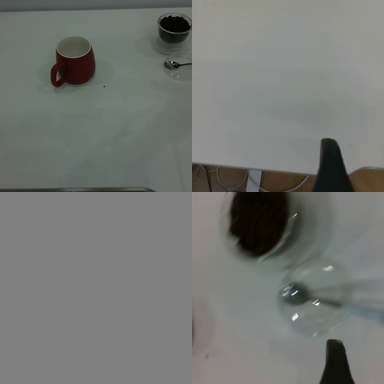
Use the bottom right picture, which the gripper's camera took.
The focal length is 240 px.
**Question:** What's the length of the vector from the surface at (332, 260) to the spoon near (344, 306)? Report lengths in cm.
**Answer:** 5.3cm.

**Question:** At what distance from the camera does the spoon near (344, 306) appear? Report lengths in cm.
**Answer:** 26.7cm.

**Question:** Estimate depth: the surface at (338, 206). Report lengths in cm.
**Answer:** 26.9cm.

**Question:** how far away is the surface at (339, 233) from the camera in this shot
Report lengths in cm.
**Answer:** 26.8cm.

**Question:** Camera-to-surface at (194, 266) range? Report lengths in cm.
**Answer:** 39.4cm.

